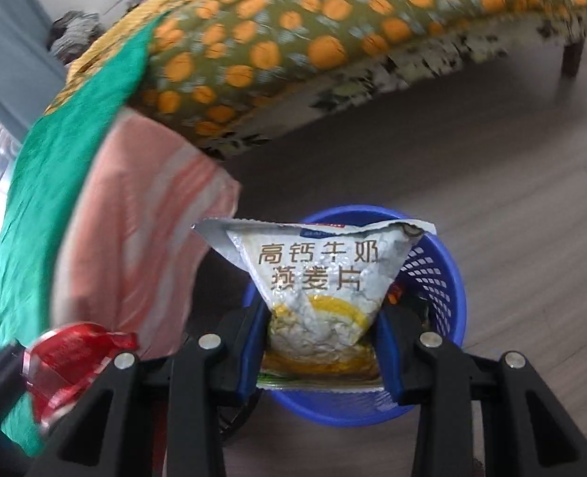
Relative to the camera, the surface at <529, 82> sits at a depth of 21 inches.
Out of the surface at <148, 139> and the surface at <278, 441>, closest to the camera is the surface at <148, 139>.
Ranking the surface at <391, 418> and the surface at <531, 191> by depth, the farther comes out as the surface at <531, 191>.
The distance between the lens and the surface at <146, 11> is 29 inches.
In this image, the depth of the surface at <476, 155> is roughly 21 inches.
